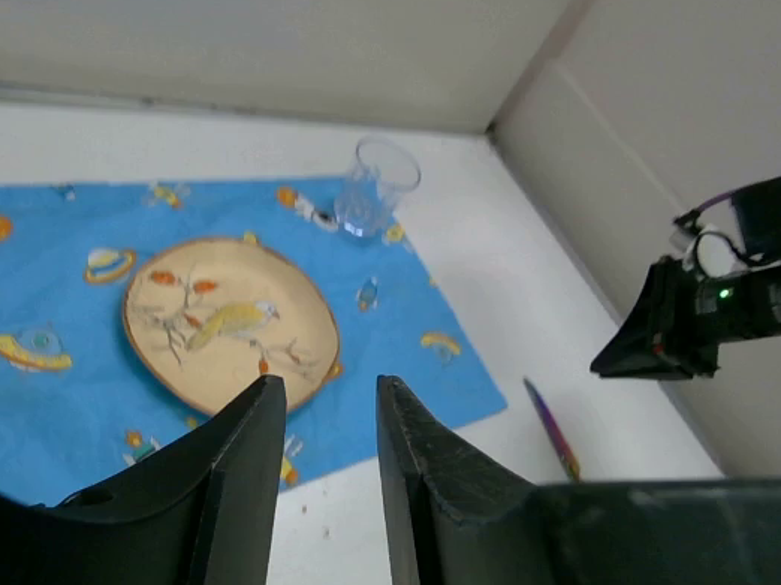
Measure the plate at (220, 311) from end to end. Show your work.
Real size ≈ 19.4 cm
Edges: (159, 254), (305, 400)
Apparent size = √((305 − 159)² + (400 − 254)²) = 206 px
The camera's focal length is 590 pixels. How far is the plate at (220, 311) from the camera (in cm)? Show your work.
Depth = focal length × real size / apparent size = 590 × 19.4 / 206 = 55.6 cm
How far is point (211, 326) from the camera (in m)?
0.539
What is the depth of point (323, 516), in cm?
49.1
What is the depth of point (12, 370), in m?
0.442
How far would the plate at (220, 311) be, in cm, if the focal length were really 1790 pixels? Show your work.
Depth = focal length × real size / apparent size = 1790 × 19.4 / 206 = 168.6 cm
